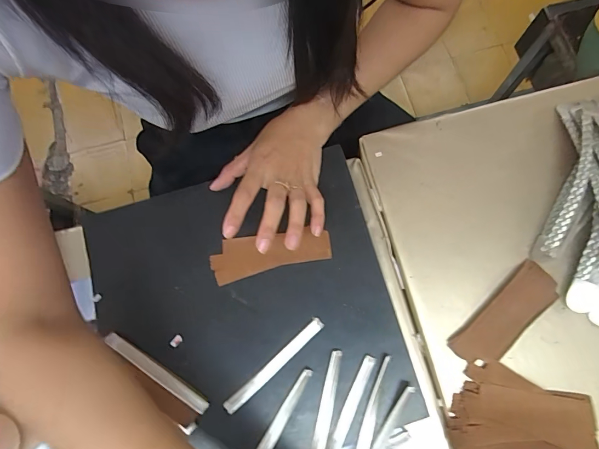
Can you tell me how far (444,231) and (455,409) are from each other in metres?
0.187

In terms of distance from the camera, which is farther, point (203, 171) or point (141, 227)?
point (203, 171)

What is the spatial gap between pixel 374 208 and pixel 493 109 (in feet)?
0.635

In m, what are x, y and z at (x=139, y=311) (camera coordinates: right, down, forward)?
(-0.167, 0.092, 0.395)

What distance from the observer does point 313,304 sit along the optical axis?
0.379m

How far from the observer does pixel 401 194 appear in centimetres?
42.1

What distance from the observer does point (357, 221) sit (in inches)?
15.78

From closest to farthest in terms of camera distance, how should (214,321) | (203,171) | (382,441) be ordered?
(382,441), (214,321), (203,171)

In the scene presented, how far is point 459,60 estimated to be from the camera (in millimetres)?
1418

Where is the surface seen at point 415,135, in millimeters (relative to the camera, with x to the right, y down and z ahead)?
(143, -109, 438)

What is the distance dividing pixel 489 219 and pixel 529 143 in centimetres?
11.0

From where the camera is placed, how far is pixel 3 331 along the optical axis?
0.845ft

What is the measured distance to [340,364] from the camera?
0.360 metres

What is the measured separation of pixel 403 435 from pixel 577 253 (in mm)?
266

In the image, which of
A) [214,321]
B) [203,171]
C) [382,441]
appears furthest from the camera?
[203,171]

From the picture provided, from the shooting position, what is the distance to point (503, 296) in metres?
0.367

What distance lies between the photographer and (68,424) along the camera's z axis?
0.829ft

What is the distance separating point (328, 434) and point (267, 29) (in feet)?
1.170

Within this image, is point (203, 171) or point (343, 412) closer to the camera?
point (343, 412)

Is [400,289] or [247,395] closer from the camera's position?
[247,395]

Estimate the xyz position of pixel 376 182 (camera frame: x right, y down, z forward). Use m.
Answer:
(0.092, -0.050, 0.425)

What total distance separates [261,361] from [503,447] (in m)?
0.239

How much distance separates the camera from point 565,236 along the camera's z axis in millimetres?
369
